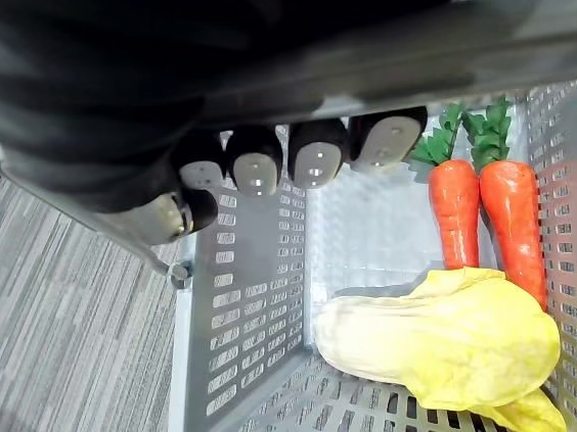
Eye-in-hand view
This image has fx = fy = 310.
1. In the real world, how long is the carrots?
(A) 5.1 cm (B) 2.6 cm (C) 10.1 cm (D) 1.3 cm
C
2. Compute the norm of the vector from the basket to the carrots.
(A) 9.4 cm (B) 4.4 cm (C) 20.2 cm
C
